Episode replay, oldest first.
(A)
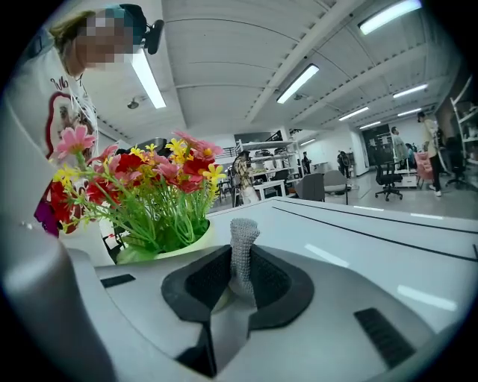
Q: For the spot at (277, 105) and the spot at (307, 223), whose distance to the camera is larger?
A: the spot at (277, 105)
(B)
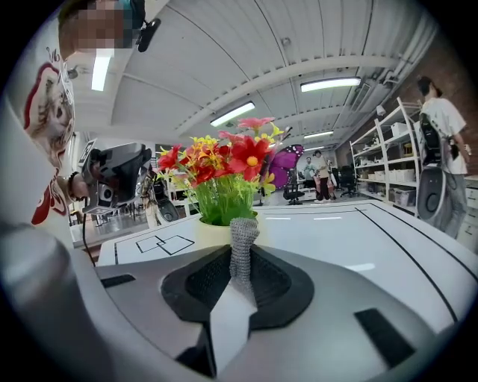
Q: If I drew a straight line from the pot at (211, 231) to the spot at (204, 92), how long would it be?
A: approx. 9.3 feet
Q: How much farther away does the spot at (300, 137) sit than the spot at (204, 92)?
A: approx. 9.4 feet
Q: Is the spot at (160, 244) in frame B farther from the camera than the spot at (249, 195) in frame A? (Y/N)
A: N
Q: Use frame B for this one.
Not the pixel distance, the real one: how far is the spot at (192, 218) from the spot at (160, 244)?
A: approx. 0.9 feet
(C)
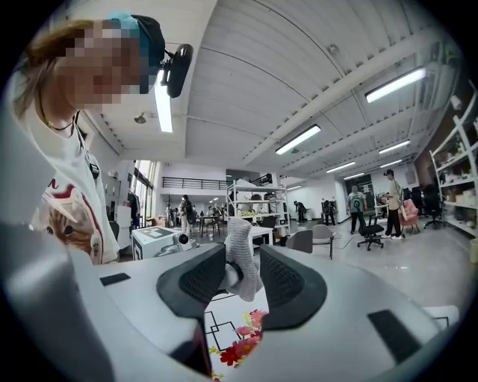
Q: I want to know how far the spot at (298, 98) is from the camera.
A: approx. 5.0 feet
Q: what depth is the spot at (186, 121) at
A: approx. 5.6 feet
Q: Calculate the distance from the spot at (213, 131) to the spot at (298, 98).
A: approx. 6.2 feet
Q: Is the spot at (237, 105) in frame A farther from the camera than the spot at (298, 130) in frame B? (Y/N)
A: N
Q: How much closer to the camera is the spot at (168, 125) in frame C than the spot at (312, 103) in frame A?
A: 4.0 feet
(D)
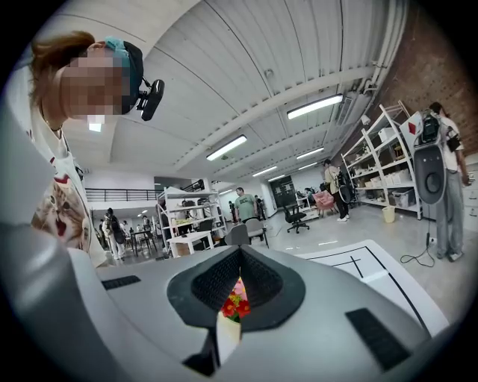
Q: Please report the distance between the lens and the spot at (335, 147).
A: approx. 14.2 feet
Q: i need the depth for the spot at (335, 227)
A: approx. 7.3 feet
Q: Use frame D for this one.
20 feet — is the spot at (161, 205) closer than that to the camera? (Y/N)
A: Y
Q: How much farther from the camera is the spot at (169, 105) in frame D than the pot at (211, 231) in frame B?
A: 4.3 feet
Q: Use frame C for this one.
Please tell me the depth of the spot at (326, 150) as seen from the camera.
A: approx. 10.0 feet
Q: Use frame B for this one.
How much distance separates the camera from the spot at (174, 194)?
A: approx. 8.7 feet
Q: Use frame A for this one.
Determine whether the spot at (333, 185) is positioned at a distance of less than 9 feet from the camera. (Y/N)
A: Y
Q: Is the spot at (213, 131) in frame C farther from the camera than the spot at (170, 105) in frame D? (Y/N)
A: Y
